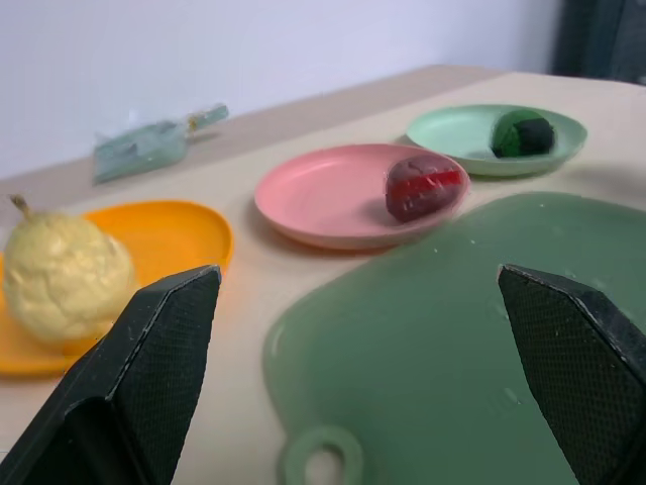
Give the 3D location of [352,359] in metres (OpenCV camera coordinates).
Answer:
(0.016, 0.062, 0.217)

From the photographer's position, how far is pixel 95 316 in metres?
0.227

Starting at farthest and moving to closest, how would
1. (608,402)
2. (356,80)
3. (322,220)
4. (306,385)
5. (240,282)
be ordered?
(356,80) > (322,220) > (240,282) > (306,385) > (608,402)

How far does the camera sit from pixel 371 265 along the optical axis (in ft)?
0.946

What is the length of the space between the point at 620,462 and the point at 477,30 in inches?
40.79

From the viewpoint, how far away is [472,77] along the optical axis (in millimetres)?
753

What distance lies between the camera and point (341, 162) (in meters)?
0.434

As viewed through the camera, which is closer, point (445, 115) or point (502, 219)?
point (502, 219)

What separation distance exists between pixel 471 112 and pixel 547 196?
21.1cm

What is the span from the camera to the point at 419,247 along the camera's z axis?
11.87 inches

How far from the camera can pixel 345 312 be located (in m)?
0.248

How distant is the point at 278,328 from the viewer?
24.3 centimetres

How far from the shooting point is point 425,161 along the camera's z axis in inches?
12.30

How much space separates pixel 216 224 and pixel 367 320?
6.57 inches

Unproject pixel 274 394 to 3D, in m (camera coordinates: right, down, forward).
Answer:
(-0.025, 0.077, 0.205)

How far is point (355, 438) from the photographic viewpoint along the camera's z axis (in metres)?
0.179

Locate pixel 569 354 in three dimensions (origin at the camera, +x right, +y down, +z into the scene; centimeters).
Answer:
(4.5, 2.0, 7.2)

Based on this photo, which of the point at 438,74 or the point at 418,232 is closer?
the point at 418,232

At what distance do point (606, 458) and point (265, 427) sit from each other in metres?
0.155

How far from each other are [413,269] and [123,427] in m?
0.240

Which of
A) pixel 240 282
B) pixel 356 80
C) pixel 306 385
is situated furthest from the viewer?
pixel 356 80

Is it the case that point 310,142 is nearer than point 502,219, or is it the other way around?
point 502,219

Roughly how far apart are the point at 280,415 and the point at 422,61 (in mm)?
848
